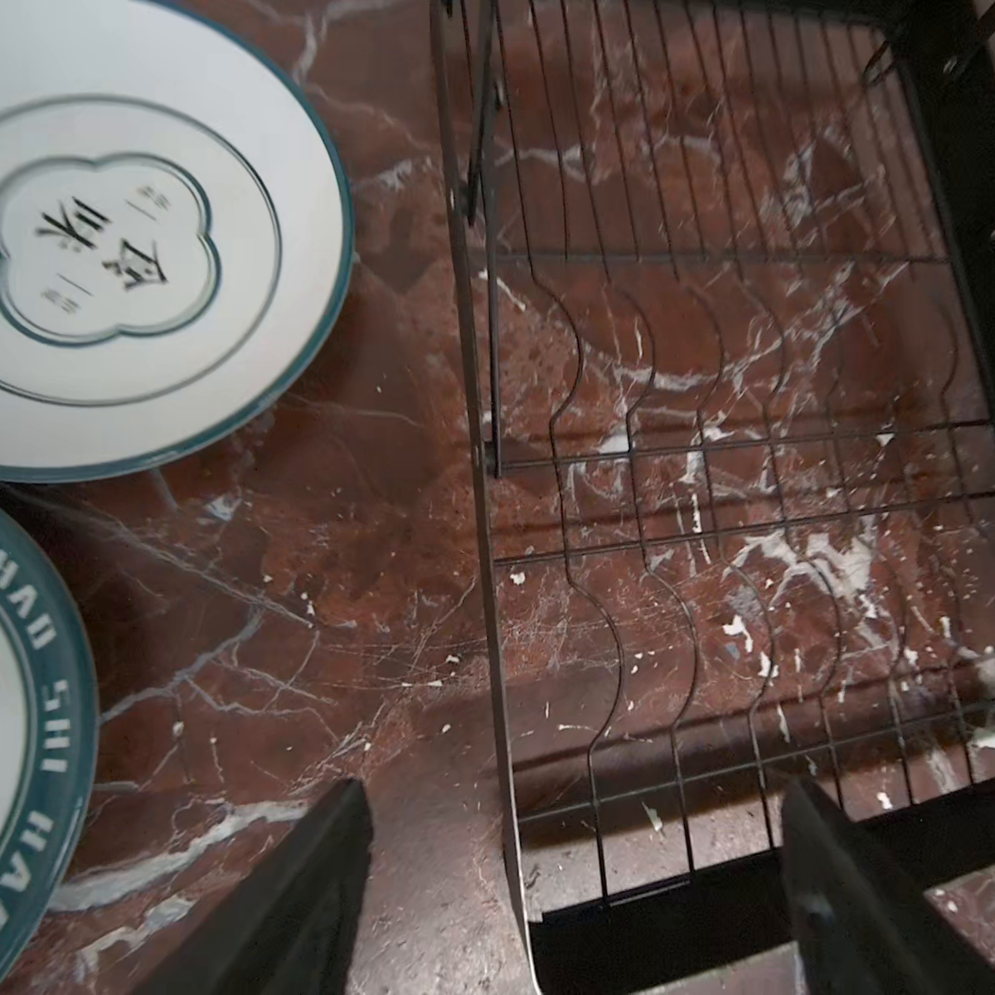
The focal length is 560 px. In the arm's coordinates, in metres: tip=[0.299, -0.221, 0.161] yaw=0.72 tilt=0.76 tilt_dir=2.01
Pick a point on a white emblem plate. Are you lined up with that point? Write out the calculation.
White emblem plate: at (59, 233)
Where the gripper would land if lowered vertically: (484, 717)
Error right in the picture ≈ -0.184 m
Error up in the picture ≈ 0.184 m
Picture right, in the arm's axes = (cos(yaw), sin(yaw)) = (cos(0.72), sin(0.72)) = (0.752, 0.659)
Picture up, in the arm's axes = (-sin(yaw), cos(yaw)) = (-0.659, 0.752)
Move = error right × picture right + error up × picture up = -0.184 × (0.752, 0.659) + 0.184 × (-0.659, 0.752) = (-0.260, 0.017) m
Goal = tip + move = (0.299, -0.221) + (-0.260, 0.017) = (0.039, -0.204) m
Length of the move = √((-0.260)² + 0.017²) = 0.261 m
Lined up (within 0.02 m)? 0.261 ≥ 0.02, so no
